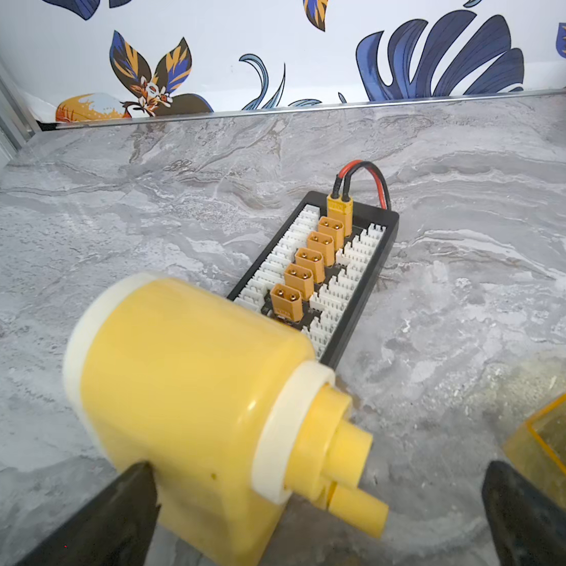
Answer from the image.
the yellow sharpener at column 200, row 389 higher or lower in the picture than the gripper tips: higher
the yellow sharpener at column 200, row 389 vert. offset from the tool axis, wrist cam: 3.2cm up
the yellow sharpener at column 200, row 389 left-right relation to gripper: left
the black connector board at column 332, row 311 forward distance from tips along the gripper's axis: 9.2cm
